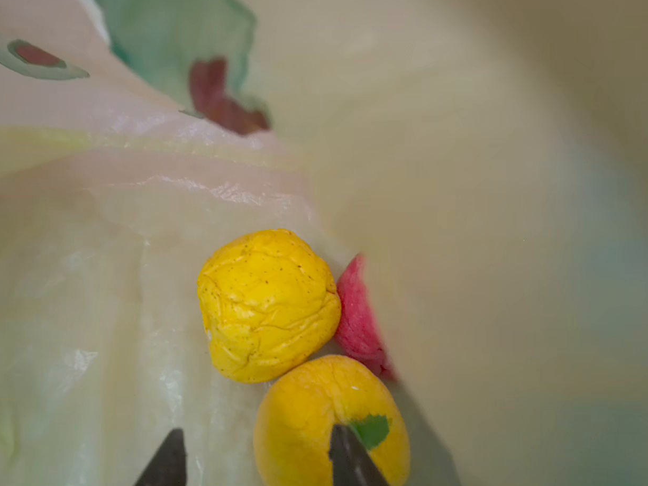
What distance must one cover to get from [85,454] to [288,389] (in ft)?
0.35

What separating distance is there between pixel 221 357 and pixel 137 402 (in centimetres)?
5.9

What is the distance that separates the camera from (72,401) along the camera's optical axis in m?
0.16

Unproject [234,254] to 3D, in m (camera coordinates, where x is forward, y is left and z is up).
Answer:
(0.167, 0.044, -0.005)

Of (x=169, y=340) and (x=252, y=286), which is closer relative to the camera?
(x=252, y=286)

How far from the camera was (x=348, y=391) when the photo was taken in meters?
0.15

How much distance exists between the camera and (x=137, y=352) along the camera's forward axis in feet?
0.59

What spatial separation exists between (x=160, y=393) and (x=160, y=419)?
0.039ft

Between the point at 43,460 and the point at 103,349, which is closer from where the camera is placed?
the point at 43,460

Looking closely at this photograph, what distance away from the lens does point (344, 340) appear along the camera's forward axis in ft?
0.60

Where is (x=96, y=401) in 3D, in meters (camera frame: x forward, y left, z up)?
(0.163, 0.118, -0.077)

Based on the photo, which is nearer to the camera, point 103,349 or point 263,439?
point 263,439

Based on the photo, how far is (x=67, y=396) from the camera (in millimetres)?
160

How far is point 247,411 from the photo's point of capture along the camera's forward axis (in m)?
0.19

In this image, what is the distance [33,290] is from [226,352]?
0.13 metres

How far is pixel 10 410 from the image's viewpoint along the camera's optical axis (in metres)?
0.15

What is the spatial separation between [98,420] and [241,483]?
0.08 metres

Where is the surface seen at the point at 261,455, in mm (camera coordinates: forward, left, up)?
(146, 27, -84)

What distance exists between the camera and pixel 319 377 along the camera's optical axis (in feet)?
0.51

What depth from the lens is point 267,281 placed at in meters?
0.16

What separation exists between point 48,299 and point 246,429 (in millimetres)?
132
